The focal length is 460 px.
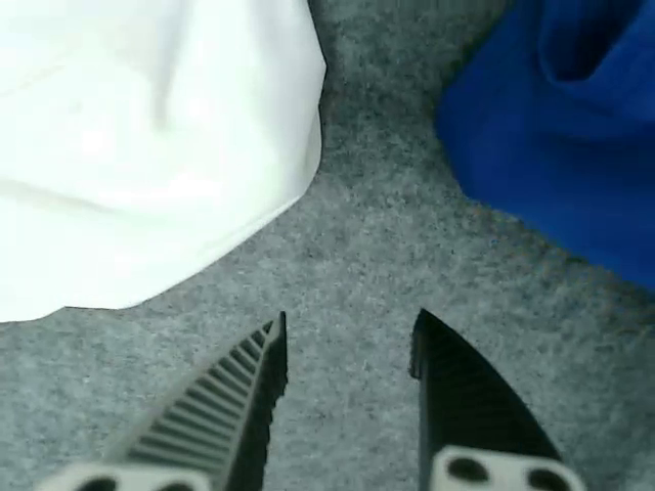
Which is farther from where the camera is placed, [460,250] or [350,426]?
[350,426]

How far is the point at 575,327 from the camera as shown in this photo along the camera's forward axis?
0.200m

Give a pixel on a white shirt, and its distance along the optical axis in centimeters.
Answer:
(134,143), 14.8 centimeters

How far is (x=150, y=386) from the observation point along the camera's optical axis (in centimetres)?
20.5

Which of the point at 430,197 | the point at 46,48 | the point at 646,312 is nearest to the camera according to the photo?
the point at 46,48

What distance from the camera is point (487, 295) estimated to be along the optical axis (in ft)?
0.633

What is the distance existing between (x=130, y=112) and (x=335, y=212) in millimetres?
77

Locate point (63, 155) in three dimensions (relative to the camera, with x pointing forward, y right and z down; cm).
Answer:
(15.0, -8.5, -2.9)

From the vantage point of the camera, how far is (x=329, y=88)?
0.158m

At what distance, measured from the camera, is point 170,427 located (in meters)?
0.085

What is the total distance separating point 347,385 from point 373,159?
10.4 cm

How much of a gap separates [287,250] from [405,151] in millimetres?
59

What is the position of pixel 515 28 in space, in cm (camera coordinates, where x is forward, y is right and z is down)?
(14.7, 6.0, -6.9)

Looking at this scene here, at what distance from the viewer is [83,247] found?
0.165 meters

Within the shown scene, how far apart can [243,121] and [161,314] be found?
0.301 ft

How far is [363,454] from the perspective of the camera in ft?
0.747

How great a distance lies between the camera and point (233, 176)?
0.507ft

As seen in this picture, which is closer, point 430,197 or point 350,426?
point 430,197
